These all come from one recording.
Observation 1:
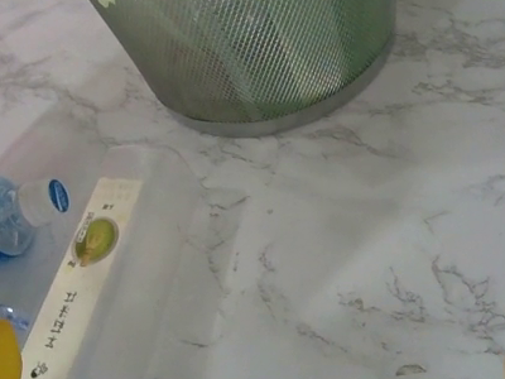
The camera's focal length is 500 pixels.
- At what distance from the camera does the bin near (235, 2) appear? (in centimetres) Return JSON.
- {"result_cm": 26}
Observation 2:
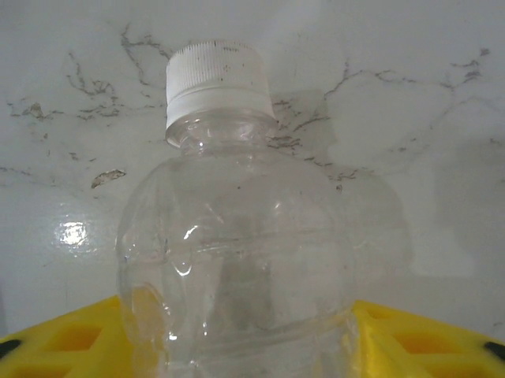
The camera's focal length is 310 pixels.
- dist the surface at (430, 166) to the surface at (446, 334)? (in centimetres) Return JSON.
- {"result_cm": 7}
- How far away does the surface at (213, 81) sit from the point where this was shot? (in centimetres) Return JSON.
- {"result_cm": 8}
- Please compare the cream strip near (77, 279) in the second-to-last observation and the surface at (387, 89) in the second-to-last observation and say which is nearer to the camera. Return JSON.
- {"result": "cream strip near (77, 279) in the second-to-last observation"}
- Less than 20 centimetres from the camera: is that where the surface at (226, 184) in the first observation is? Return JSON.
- {"result": false}
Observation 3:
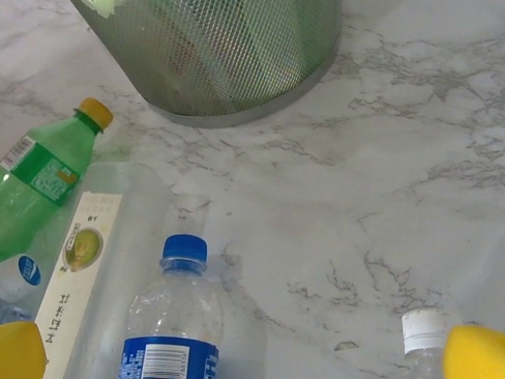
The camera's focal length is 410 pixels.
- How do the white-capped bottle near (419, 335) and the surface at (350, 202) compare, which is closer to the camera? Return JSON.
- {"result": "white-capped bottle near (419, 335)"}
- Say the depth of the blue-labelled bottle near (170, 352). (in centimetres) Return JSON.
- {"result_cm": 22}
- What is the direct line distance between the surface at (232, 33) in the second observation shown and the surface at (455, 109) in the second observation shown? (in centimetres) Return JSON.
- {"result_cm": 9}
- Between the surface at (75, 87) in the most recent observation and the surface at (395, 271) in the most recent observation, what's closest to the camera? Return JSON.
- {"result": "surface at (395, 271) in the most recent observation"}
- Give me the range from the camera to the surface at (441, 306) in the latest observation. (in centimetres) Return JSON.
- {"result_cm": 25}
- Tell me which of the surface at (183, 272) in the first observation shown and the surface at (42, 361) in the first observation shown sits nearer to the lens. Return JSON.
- {"result": "surface at (42, 361) in the first observation shown"}
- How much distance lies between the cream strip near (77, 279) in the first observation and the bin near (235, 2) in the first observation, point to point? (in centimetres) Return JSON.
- {"result_cm": 17}
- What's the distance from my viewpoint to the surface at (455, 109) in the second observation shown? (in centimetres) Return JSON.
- {"result_cm": 12}
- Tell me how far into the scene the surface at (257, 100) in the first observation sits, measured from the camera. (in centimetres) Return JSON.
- {"result_cm": 33}
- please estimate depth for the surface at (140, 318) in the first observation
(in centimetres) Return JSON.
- {"result_cm": 28}
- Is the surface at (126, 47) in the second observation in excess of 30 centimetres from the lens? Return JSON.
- {"result": false}
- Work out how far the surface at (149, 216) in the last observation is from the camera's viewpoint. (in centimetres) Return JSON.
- {"result_cm": 30}
